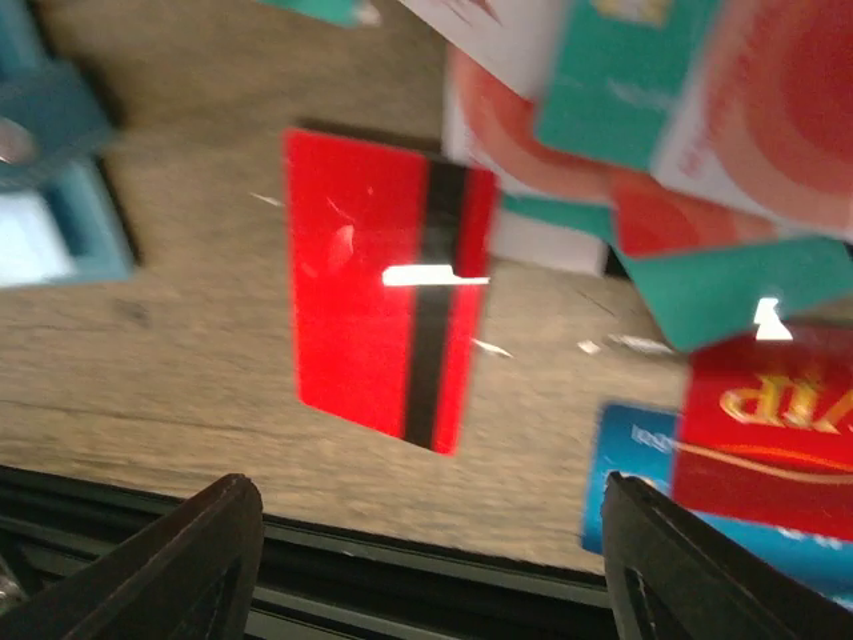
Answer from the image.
1. How far forward of the tool tip is the blue card at pixel (625,443), along the tool axis? Use inches. Number only.
1.4
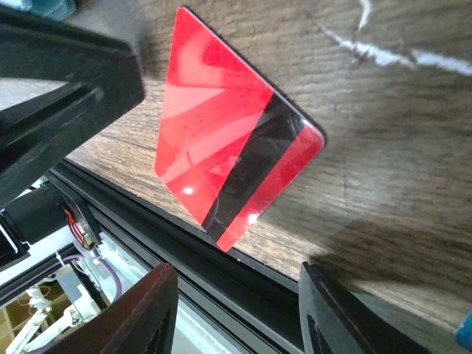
2. How far forward of the tool tip is the red card at pixel (229,155), along the tool axis? Use inches. Number only.
0.7
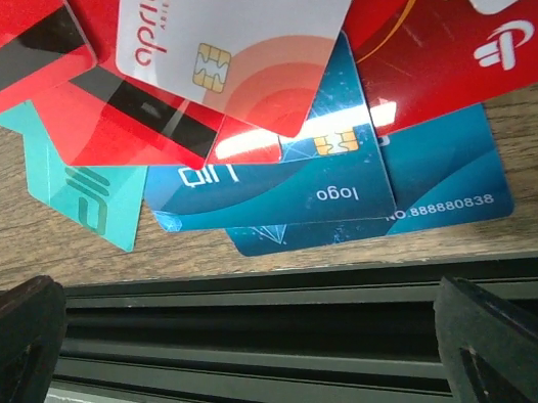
3. How far forward of the tool tip is the black rail at pixel (247,292), along the tool axis? Use inches. Number only.
2.3
